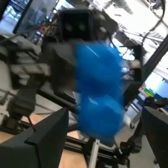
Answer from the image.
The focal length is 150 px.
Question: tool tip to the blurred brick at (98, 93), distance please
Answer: 15mm

